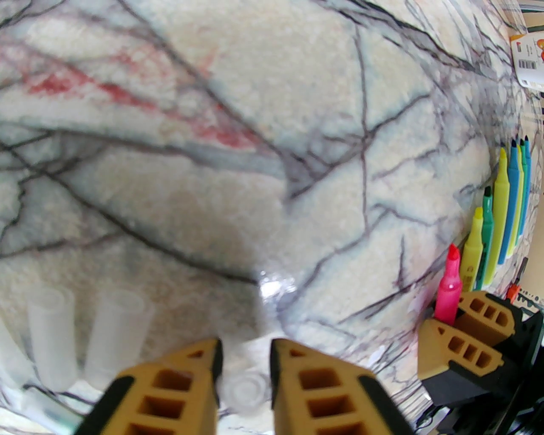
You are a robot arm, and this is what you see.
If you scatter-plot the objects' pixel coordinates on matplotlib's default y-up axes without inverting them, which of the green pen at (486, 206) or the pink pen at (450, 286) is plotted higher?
The pink pen
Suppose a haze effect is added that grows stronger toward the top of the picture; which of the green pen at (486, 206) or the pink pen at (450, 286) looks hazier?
The green pen
